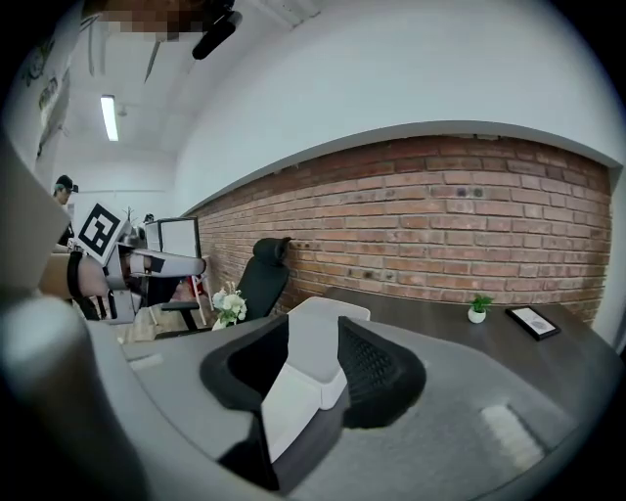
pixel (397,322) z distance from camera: 41.8 cm
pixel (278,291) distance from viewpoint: 61.2 cm
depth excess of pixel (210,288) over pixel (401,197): 138.9 cm
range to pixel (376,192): 58.2 cm
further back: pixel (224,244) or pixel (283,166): Pixel (224,244)
